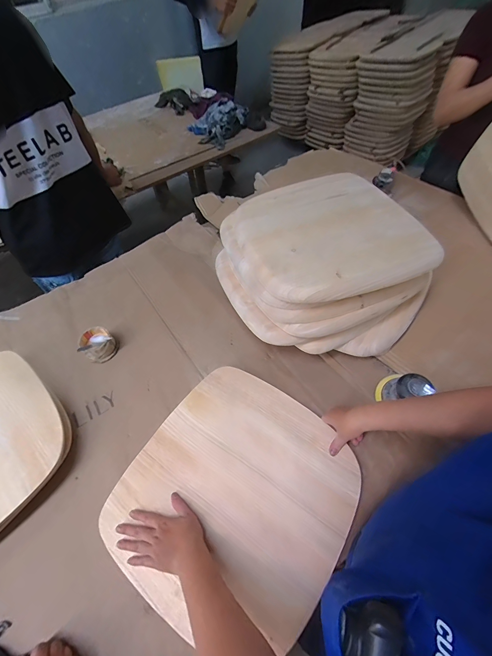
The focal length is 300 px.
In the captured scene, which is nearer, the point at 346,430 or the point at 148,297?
the point at 346,430

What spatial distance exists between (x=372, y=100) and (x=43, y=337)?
245.3 centimetres

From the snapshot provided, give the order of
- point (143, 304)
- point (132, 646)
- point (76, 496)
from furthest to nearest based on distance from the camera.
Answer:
1. point (143, 304)
2. point (76, 496)
3. point (132, 646)

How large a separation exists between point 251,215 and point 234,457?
22.69 inches

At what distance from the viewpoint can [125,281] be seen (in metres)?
0.997

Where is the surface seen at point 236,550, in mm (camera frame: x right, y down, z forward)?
(-18, 404, 545)

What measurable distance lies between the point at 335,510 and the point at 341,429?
14.6cm

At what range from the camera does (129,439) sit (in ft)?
2.299

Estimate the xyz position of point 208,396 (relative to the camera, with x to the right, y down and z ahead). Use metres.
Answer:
(-0.088, 0.162, 0.706)

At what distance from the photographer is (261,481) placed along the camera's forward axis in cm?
60.1

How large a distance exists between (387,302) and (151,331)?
63.1 centimetres

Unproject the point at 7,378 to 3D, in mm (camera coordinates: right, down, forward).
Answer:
(-586, 125, 740)

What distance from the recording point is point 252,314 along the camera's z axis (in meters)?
0.726

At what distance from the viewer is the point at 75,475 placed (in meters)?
0.668

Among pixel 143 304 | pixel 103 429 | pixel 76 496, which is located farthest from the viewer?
pixel 143 304

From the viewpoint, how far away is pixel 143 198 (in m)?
2.231

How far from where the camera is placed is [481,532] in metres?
0.225

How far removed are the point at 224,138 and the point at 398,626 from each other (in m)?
1.818

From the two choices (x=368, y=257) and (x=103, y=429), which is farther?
(x=103, y=429)

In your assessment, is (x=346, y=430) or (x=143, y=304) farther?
(x=143, y=304)

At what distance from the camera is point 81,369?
0.822 meters

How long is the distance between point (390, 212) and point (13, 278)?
237.0cm

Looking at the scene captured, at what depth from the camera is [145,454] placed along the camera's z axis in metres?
0.647
